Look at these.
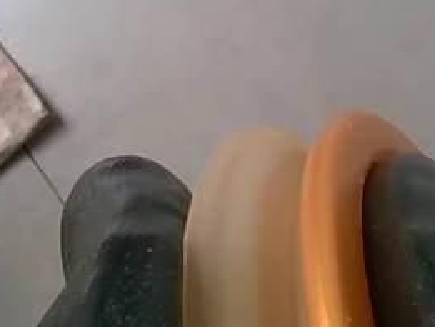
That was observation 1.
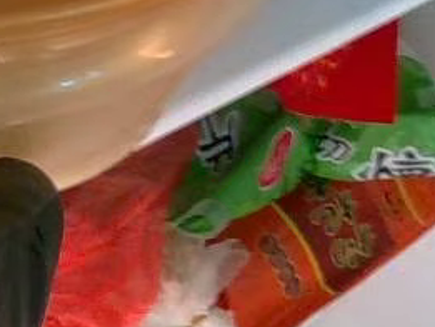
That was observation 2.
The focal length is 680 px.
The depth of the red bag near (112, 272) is 27 cm.
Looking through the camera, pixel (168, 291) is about 29 cm away.
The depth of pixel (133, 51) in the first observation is 66 cm.
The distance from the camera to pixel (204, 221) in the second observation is 28 cm.
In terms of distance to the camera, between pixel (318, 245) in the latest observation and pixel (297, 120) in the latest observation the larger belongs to pixel (318, 245) in the latest observation.
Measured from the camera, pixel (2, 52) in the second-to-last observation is 65 cm away.
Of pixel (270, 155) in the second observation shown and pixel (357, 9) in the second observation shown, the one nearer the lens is pixel (357, 9) in the second observation shown.
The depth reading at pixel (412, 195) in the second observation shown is 40 cm.
